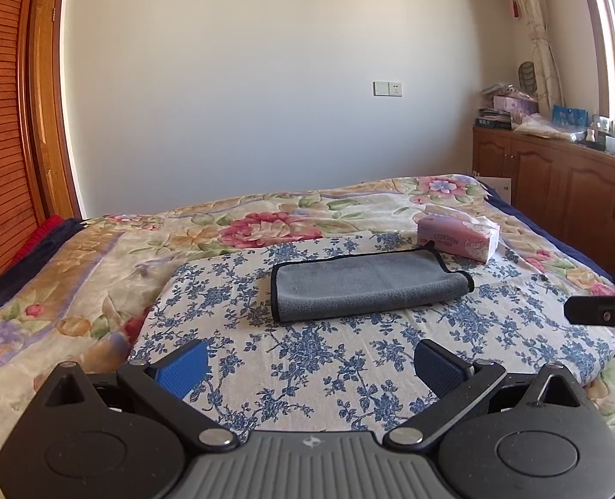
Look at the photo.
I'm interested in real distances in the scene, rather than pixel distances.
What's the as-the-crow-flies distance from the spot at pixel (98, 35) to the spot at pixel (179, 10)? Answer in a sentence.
The 3D distance between the spot at pixel (98, 35) and the spot at pixel (179, 10) comes to 52 centimetres.
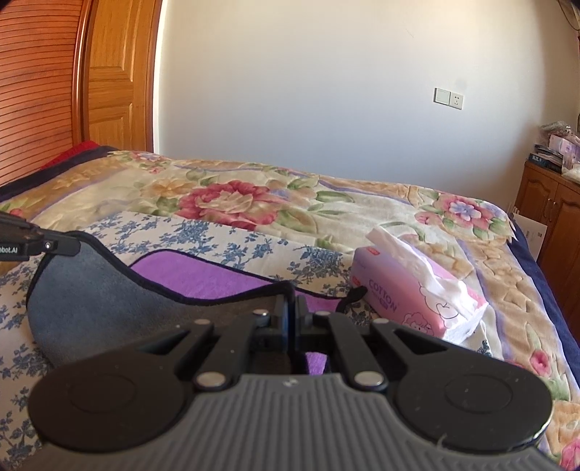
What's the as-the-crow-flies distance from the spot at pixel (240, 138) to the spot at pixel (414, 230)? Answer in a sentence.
The 3D distance between the spot at pixel (240, 138) and the spot at pixel (414, 230) comes to 136 centimetres.
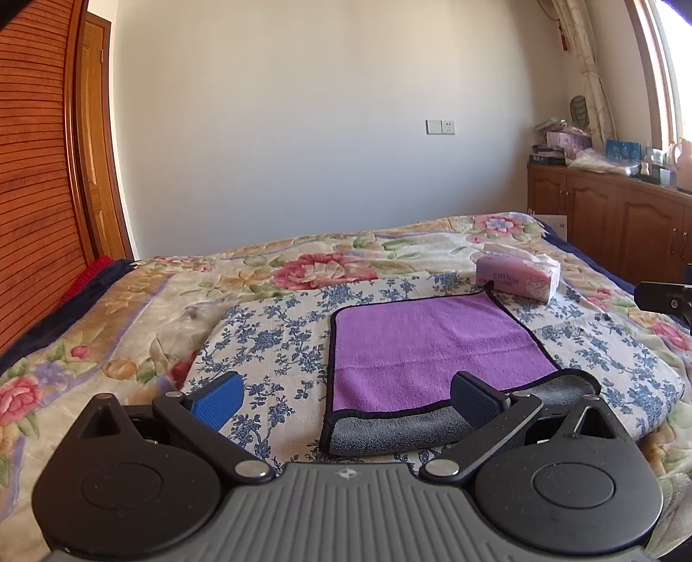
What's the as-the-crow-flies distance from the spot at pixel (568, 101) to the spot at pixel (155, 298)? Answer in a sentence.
The 3D distance between the spot at pixel (568, 101) and the spot at pixel (155, 298) comes to 249 centimetres.
